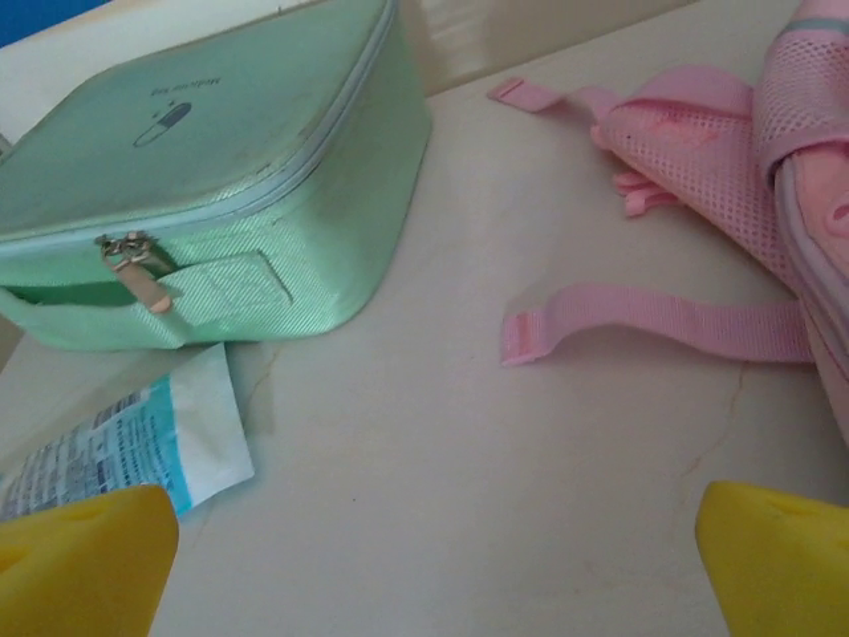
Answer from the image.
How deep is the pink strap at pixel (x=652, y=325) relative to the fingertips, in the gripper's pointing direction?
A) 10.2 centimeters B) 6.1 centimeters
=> A
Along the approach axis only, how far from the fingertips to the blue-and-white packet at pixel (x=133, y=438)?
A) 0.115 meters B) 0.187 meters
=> A
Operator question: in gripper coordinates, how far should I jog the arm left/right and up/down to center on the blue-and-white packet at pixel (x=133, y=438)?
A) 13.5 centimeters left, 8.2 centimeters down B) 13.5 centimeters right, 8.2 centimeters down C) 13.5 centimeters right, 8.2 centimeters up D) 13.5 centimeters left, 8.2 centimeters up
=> A
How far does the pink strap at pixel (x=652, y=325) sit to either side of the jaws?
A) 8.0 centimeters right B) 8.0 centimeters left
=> A
